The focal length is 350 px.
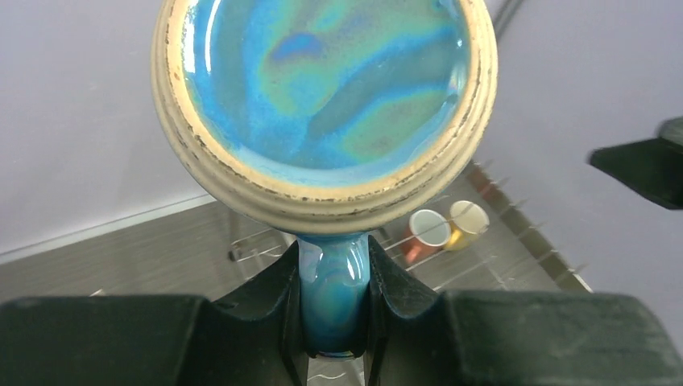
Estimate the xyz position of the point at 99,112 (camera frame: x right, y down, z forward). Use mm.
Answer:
(-346, -118, 493)

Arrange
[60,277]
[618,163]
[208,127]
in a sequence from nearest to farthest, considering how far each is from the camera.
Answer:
1. [208,127]
2. [618,163]
3. [60,277]

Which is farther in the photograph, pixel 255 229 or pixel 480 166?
pixel 480 166

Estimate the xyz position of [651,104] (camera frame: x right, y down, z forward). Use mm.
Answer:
(540, -157, 599)

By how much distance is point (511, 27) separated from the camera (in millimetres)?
767

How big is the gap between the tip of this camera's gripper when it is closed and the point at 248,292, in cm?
7.1

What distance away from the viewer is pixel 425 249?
678 millimetres

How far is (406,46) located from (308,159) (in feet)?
0.118

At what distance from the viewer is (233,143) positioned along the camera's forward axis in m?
0.077

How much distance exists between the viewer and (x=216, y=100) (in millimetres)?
78

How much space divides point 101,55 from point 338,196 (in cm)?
50.7

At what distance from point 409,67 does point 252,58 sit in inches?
1.47

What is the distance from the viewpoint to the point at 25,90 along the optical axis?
1.393 feet

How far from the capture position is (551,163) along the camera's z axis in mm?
777

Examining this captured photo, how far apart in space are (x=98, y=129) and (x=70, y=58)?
0.386 feet

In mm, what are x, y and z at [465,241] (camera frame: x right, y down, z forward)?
(261, 97, 728)

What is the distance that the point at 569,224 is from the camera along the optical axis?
778mm

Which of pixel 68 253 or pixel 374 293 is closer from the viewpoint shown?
pixel 374 293

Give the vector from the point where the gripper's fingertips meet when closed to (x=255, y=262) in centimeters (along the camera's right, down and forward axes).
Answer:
(-16.4, 11.3, 52.6)

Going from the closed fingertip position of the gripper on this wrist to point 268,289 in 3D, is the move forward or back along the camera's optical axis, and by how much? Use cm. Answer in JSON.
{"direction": "back", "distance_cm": 6.5}

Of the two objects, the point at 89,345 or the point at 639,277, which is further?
the point at 639,277

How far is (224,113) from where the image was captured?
0.257ft

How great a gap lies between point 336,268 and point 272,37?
0.200 ft

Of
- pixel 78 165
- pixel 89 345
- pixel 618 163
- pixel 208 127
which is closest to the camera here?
pixel 89 345

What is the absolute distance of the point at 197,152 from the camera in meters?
0.074

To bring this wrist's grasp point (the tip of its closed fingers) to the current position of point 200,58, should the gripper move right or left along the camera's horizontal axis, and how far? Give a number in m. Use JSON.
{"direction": "left", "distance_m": 0.030}

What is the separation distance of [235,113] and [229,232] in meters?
0.661
